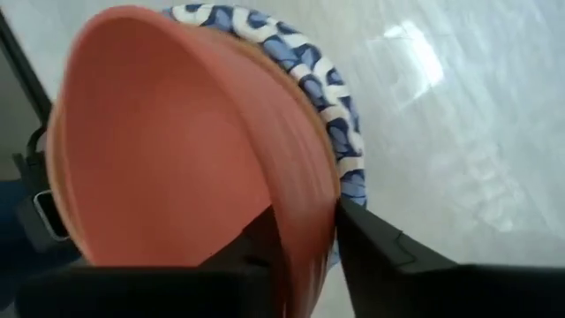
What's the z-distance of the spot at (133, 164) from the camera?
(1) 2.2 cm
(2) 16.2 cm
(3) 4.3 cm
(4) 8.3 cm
2
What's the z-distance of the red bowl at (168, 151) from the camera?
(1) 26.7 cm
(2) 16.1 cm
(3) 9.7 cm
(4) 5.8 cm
2
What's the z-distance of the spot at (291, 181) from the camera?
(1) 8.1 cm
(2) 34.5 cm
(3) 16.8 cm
1
